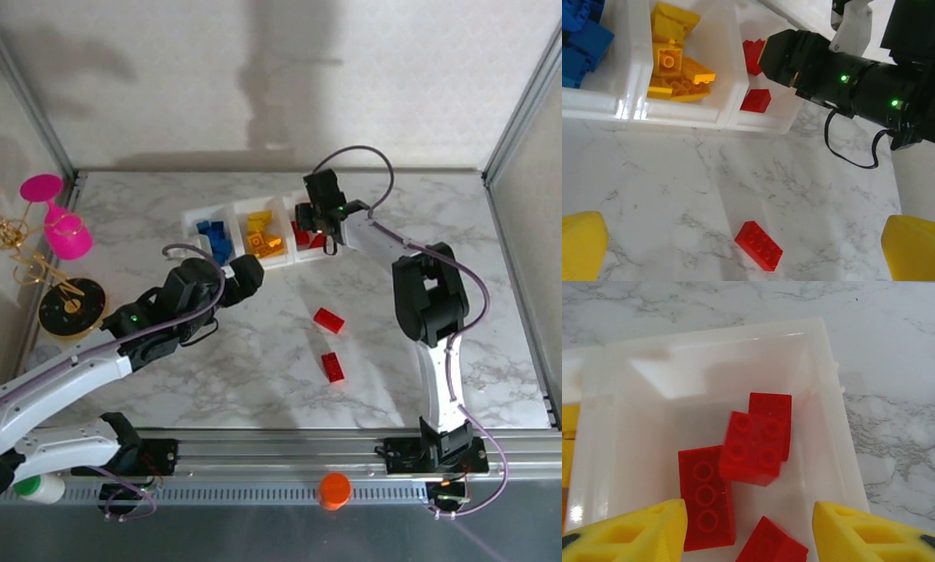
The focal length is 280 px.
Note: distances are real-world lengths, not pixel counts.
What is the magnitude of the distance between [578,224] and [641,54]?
219 millimetres

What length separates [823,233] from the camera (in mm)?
465

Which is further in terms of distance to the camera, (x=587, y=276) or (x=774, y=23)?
(x=774, y=23)

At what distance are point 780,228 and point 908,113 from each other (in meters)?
0.250

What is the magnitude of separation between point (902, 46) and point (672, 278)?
313 millimetres

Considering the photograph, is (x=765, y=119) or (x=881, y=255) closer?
(x=765, y=119)

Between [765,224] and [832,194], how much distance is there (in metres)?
0.179

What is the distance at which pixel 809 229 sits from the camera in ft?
1.458

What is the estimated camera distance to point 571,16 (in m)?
0.260

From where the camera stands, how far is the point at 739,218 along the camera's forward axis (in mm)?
369

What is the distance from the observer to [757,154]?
0.425 meters

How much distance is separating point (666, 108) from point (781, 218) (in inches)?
9.32

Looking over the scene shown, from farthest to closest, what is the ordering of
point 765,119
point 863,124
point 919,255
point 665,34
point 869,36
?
point 863,124
point 765,119
point 665,34
point 869,36
point 919,255

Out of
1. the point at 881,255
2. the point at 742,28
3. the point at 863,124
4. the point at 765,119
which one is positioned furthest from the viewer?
the point at 863,124

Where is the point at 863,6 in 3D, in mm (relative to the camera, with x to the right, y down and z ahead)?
(125, -145, 301)

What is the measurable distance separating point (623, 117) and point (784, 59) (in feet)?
0.611

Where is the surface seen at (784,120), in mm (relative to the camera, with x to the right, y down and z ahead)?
(55, -30, 421)

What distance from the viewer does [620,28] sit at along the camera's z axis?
29.3 cm

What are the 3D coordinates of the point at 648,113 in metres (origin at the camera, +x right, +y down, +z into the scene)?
(-0.108, -0.029, 0.294)

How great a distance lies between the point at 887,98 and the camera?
0.237m

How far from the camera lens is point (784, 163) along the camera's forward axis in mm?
458

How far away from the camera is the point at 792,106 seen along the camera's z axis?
42.0 centimetres

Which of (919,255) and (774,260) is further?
(774,260)
